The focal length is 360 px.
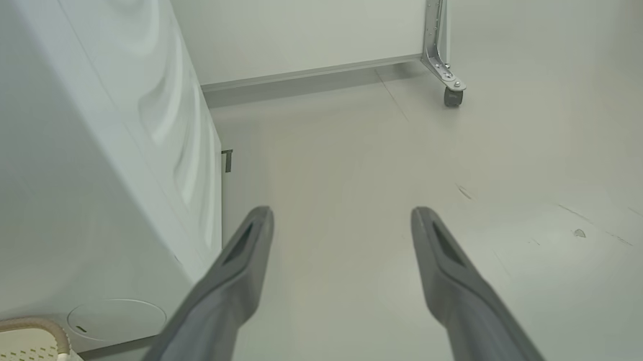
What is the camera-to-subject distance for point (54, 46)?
227mm

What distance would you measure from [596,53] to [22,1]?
128.3 cm

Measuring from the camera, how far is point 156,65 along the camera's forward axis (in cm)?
43.7

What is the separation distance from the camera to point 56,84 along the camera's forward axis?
0.759 feet

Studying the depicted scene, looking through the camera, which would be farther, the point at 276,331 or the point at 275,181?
the point at 275,181

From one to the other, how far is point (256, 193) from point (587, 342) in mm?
563

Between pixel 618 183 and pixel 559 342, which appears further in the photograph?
pixel 618 183

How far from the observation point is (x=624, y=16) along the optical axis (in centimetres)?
117.8

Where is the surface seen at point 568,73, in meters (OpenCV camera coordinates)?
(0.665, -0.289, 0.932)

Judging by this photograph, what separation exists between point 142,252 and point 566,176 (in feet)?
2.352

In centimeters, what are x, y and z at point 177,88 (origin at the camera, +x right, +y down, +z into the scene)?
(-20.7, -13.2, 51.2)

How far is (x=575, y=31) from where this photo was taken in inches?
43.77

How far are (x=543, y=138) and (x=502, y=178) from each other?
173 mm

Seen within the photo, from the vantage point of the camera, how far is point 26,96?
0.760 feet

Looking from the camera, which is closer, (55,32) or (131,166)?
(55,32)

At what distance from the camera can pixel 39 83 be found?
228mm

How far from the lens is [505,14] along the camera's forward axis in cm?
125.9

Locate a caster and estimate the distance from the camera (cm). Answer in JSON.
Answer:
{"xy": [452, 96], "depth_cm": 84.8}
